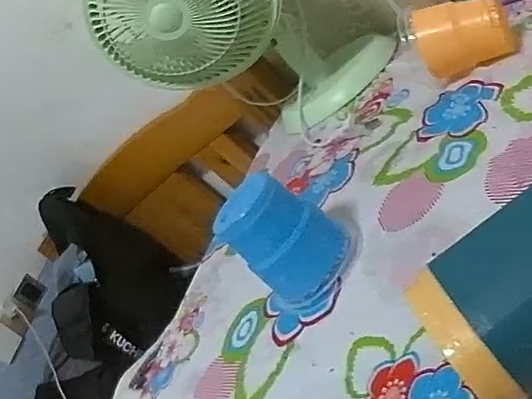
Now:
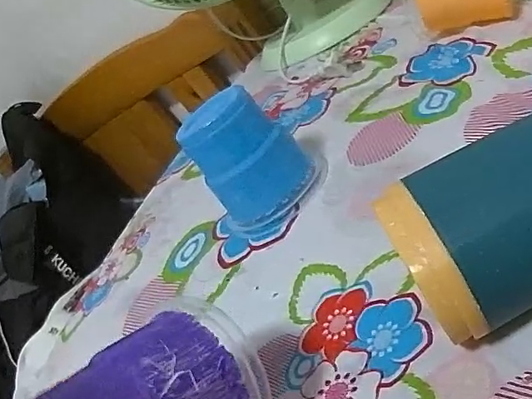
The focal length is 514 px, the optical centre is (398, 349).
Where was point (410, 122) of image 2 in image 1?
[433, 181]
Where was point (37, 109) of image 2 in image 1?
[71, 193]
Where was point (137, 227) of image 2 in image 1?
[191, 307]
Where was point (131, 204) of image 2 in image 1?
[181, 273]
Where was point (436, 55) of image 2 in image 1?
[448, 104]
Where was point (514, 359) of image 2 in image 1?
out of view
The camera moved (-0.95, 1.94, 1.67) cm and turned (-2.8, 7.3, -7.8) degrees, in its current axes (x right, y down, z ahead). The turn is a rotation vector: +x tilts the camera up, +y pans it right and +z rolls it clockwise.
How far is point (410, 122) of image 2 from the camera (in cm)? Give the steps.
In image 1: (433, 181)
Lens distortion: too large to triangulate
Estimated depth ≈ 31.1 cm
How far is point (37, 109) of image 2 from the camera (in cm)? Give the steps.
In image 1: (71, 193)
Lens distortion: too large to triangulate
Estimated depth ≈ 82.1 cm
